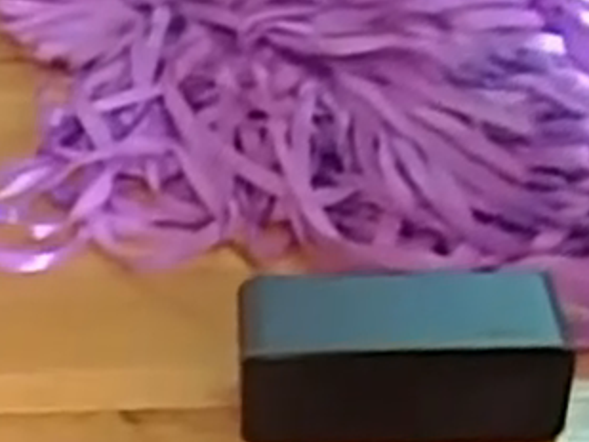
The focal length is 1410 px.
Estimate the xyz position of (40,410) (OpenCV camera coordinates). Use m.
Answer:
(-0.108, 0.081, 0.600)

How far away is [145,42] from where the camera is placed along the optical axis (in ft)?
2.573

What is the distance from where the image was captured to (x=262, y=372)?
55.6 centimetres

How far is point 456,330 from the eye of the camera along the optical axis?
56.0cm

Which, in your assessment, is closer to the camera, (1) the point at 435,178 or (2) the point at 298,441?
(2) the point at 298,441

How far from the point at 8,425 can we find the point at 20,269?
0.100 meters

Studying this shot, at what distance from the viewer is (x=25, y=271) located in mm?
670

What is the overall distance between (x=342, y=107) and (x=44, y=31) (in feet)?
0.685

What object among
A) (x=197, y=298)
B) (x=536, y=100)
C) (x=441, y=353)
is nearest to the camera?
(x=441, y=353)

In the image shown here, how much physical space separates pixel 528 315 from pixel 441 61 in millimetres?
204

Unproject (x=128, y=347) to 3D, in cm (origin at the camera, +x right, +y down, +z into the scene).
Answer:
(-7.4, 5.6, 62.7)

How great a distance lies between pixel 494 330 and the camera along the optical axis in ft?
1.844

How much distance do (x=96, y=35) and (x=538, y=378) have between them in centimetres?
37.1

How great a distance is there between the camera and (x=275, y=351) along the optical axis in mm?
551

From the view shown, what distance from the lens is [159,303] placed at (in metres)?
0.649

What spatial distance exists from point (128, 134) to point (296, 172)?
0.323 feet

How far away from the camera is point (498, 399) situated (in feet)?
1.866

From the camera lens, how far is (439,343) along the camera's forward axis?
558 millimetres

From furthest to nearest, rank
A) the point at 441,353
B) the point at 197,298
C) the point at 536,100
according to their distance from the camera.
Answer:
the point at 536,100
the point at 197,298
the point at 441,353

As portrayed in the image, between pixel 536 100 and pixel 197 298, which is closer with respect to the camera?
pixel 197 298

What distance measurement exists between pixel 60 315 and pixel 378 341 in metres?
0.165

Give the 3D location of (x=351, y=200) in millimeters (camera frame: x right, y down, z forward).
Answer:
(28, -10, 694)
